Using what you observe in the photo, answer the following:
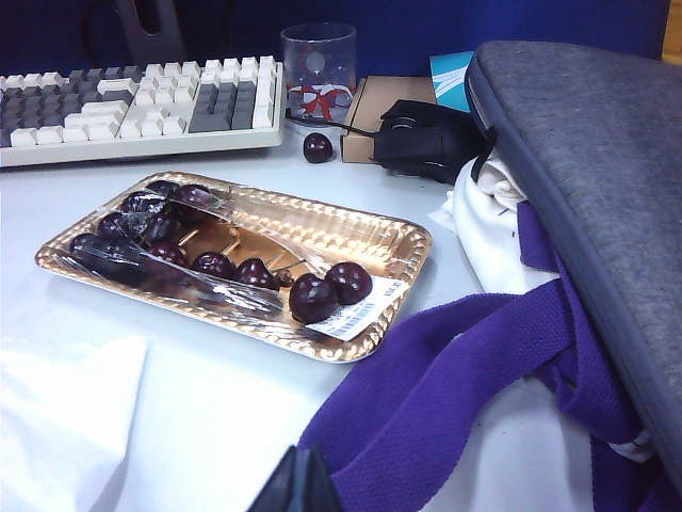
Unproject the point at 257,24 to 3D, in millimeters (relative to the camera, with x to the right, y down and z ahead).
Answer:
(-99, -255, 538)

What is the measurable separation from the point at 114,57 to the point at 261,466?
565 millimetres

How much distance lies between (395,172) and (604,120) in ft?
0.596

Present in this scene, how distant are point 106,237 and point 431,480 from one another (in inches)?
9.98

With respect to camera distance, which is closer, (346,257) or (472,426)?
(472,426)

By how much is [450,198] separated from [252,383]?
0.204 m

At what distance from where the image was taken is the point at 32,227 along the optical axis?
37.2cm

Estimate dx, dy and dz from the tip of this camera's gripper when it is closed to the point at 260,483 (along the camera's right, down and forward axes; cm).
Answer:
(-2.8, 6.1, 11.4)

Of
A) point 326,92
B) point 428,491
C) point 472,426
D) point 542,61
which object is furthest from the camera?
point 326,92

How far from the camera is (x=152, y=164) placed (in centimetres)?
44.9

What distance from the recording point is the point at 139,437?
22.9 cm

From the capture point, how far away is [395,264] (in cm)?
30.6

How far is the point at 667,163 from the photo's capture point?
247 mm

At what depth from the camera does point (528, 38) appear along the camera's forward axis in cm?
52.5

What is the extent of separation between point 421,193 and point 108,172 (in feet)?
0.923

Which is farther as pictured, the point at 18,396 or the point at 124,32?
the point at 124,32

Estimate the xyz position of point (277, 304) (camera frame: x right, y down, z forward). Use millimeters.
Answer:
(-40, 29, 279)

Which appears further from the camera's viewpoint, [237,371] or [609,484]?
[237,371]

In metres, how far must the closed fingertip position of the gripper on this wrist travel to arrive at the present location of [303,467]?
0.007

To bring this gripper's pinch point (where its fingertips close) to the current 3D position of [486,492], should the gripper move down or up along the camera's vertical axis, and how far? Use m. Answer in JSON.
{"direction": "down", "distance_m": 0.063}

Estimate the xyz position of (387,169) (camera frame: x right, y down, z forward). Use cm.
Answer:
(3.5, -7.3, 41.6)

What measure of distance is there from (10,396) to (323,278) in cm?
17.5

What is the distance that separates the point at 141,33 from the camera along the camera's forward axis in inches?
20.71

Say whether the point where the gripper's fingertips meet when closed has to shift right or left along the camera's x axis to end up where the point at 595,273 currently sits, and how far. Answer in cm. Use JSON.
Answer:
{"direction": "right", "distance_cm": 11.0}

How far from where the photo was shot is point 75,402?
0.801ft

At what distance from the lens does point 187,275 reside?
287 mm

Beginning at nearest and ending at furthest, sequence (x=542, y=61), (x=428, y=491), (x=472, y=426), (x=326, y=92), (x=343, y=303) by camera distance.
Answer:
(x=428, y=491) → (x=472, y=426) → (x=343, y=303) → (x=542, y=61) → (x=326, y=92)
